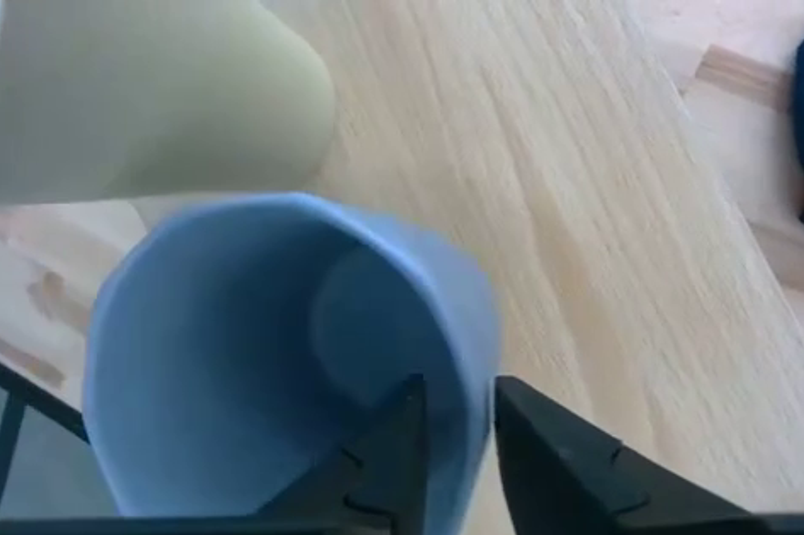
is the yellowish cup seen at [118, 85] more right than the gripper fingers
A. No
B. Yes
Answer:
A.
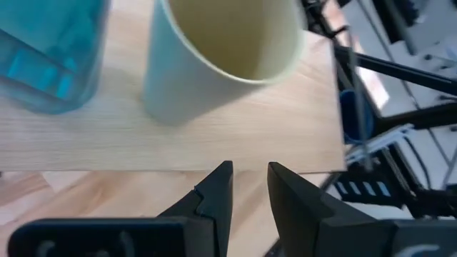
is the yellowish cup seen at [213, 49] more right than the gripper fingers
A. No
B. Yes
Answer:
A.
